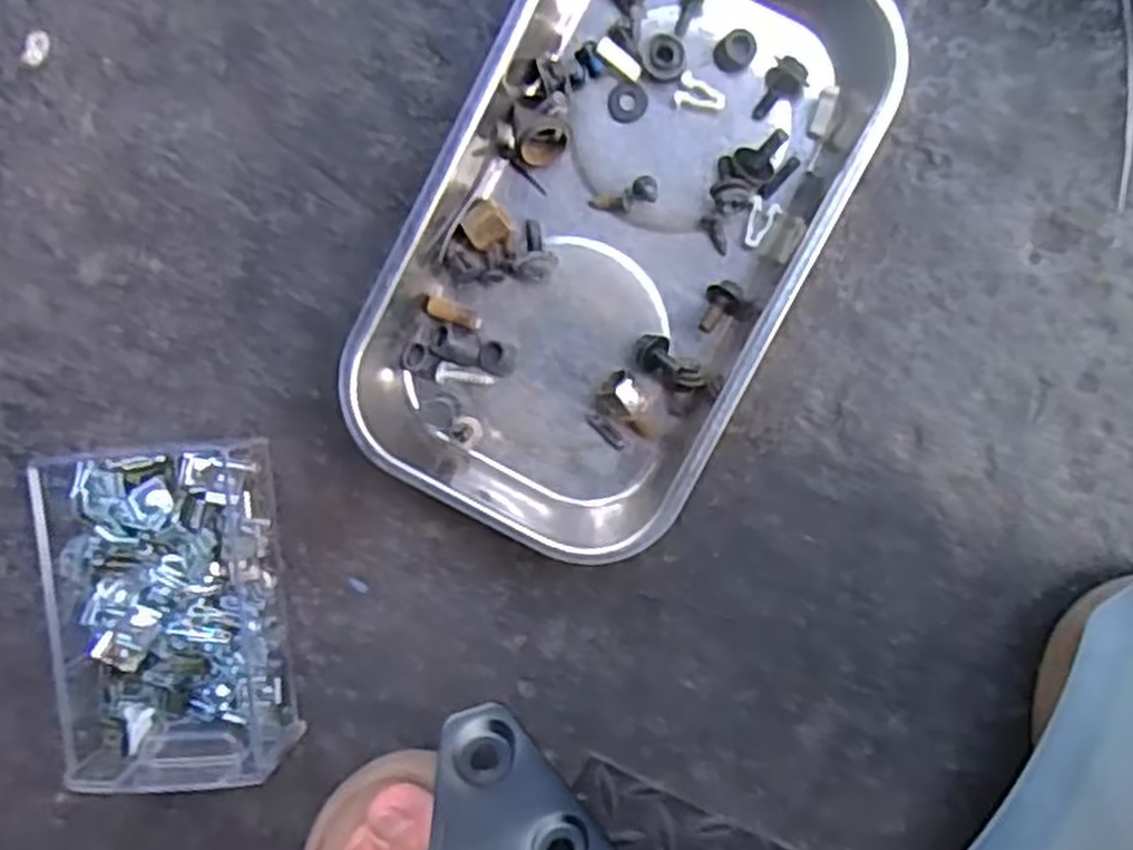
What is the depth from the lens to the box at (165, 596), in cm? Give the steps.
Opposite edges: (143, 448), (187, 793)
True span across the line of sight: about 14.9 cm
Span in pixels = sqrt((187 - 143)^2 + (793 - 448)^2) = 348 px
Focal length: about 890 px
Distance from the camera = focal length * true span / span in pixels = 890 * 14.9 / 348 = 38.1 cm
